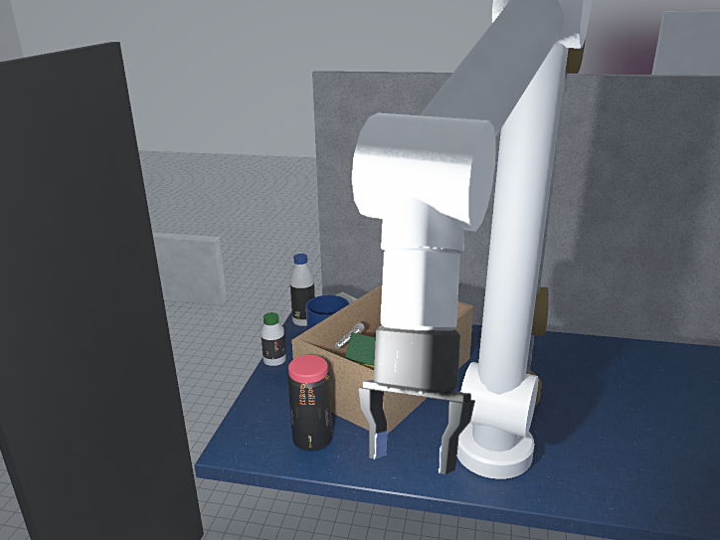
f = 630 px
Measured from the camera, the jar near [309, 402] is 0.98 metres away.
Point [466, 359] sits 1.26 metres from the camera.
From where the picture was taken, point [358, 244] is about 1.70 metres away.
The bottle near [300, 288] and point [478, 316] differ in depth, and the closer of them is the bottle near [300, 288].
Of point [452, 355] and point [654, 425], the one farther from the camera is point [654, 425].
Between point [297, 304] and point [501, 166], the one lying at greater depth is point [297, 304].
